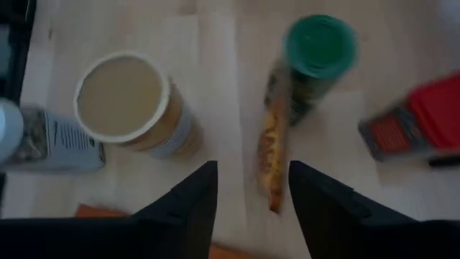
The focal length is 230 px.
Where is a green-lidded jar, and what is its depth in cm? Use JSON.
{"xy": [320, 43], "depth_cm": 14.2}
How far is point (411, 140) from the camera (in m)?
0.171
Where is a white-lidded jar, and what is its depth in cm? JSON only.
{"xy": [133, 112], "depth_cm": 13.3}
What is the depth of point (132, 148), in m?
0.144
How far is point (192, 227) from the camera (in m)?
0.063
